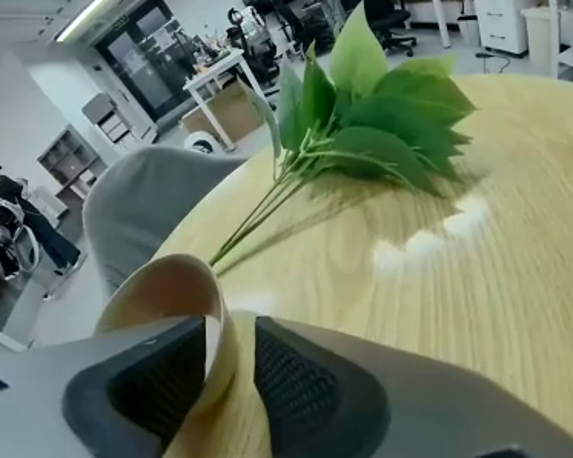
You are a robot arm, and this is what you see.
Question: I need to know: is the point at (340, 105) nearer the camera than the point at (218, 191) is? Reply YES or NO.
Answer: YES

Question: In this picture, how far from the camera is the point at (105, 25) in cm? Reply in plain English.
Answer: Maybe 263 cm.

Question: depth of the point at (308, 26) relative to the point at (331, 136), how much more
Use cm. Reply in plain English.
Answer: It's 292 cm farther away.

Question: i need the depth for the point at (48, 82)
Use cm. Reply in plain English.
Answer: About 183 cm.

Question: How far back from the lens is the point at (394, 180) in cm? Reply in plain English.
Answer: That's 18 cm.

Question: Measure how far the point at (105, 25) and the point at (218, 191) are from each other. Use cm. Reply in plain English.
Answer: 569 cm or so.

